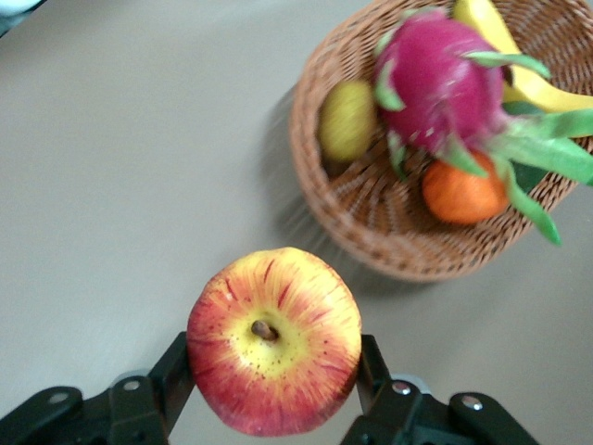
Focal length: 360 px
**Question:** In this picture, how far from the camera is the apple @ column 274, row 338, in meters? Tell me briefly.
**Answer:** 0.128 m.

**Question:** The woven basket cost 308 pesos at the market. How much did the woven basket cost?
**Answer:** The woven basket cost 308 pesos.

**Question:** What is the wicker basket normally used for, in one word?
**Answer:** Storage

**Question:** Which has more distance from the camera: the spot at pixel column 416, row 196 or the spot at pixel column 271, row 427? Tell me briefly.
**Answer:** The spot at pixel column 416, row 196.

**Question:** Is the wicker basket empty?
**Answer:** No, the basket has several fruits in it.

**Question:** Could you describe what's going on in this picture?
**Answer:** A black gripper is holding a red and yellow apple above a plain grey surface. Nearby, a brown wicker basket holds several fruits, including a dragon fruit, a small orange citrus fruit and something yellow that looks like a banana.

